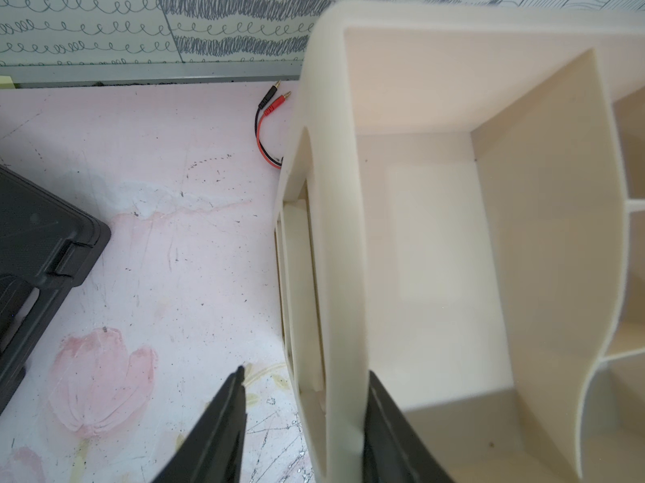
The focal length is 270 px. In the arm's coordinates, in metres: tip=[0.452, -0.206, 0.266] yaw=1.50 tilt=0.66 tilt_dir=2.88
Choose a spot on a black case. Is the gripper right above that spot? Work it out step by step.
Black case: at (7, 240)
Spot straight below the gripper: (272, 316)
Error right in the picture ≈ -0.245 m
Error up in the picture ≈ 0.073 m
Picture right, in the arm's axes = (cos(yaw), sin(yaw)) = (cos(1.50), sin(1.50)) = (0.071, 0.997)
Picture up, in the arm's axes = (-sin(yaw), cos(yaw)) = (-0.997, 0.071)
Move = error right × picture right + error up × picture up = -0.245 × (0.071, 0.997) + 0.073 × (-0.997, 0.071) = (-0.090, -0.239) m
New position = tip + move = (0.452, -0.206) + (-0.090, -0.239) = (0.362, -0.445) m
Length of the move = √((-0.090)² + (-0.239)²) = 0.255 m
Lined up (within 0.02 m)? 0.255 ≥ 0.02, so no
